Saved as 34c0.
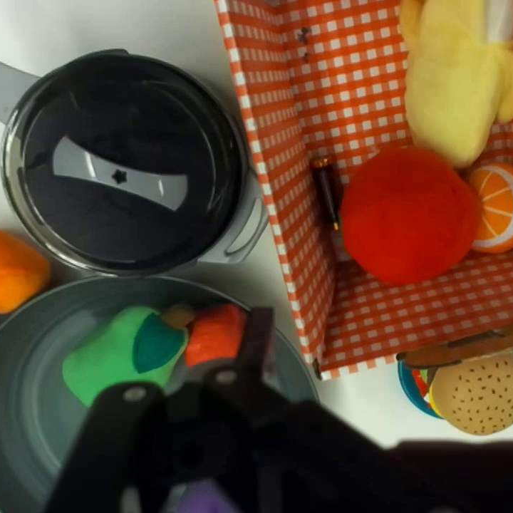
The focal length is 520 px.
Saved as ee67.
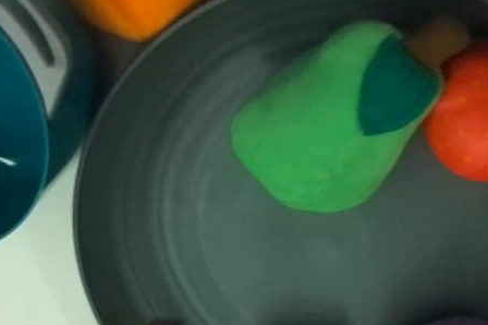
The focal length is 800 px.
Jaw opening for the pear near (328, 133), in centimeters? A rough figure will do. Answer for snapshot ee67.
7
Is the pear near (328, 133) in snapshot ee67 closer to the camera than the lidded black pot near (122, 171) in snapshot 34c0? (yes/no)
No
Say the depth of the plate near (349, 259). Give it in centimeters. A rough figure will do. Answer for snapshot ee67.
39
